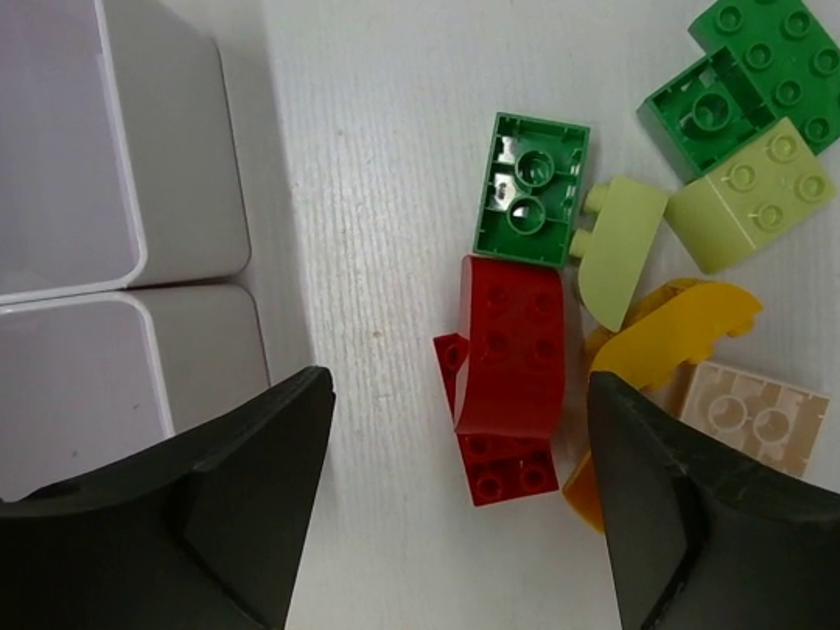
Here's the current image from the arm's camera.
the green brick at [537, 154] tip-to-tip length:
4.7 cm
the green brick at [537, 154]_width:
3.2 cm
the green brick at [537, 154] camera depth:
20.6 cm
